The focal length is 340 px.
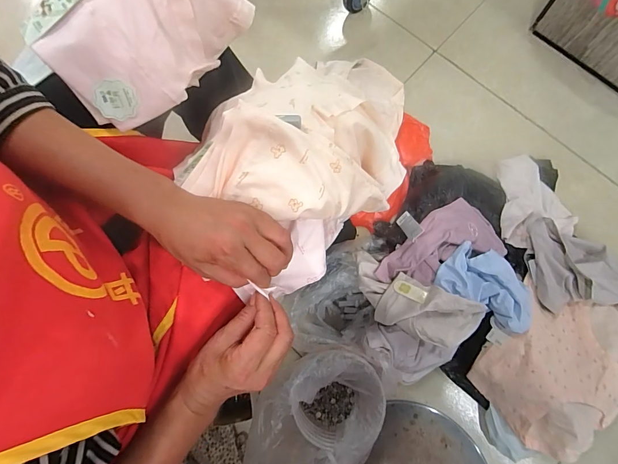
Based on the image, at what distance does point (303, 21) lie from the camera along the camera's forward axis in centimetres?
98.6

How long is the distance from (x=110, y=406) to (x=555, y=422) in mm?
745

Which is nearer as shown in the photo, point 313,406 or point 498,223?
point 313,406

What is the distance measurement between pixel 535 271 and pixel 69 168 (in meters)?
0.796

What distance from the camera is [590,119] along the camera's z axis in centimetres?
85.3

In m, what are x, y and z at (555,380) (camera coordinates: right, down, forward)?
(0.463, 0.279, 0.615)

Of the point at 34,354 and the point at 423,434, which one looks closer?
the point at 34,354

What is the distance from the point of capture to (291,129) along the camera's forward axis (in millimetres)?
325

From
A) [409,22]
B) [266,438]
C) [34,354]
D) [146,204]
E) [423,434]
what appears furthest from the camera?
[409,22]

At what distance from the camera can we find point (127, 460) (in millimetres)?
317

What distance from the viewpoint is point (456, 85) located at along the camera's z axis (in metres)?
0.889

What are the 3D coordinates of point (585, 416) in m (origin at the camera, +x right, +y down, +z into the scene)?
(0.507, 0.338, 0.598)

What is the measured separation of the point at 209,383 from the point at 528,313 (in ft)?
1.988

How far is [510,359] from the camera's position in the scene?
64.7 centimetres

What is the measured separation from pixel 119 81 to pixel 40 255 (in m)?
0.282

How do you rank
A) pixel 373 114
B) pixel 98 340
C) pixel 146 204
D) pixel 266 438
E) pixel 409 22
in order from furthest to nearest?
pixel 409 22 > pixel 266 438 > pixel 373 114 > pixel 146 204 > pixel 98 340

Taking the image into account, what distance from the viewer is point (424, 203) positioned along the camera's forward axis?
2.400ft

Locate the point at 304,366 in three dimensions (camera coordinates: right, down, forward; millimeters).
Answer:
(-7, 234, 589)

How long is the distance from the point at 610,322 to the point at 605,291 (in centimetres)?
6.1

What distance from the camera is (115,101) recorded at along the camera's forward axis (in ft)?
1.410

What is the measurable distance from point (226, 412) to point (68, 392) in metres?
0.537

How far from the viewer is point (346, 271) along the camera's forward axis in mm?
720

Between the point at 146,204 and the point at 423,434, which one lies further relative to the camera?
the point at 423,434
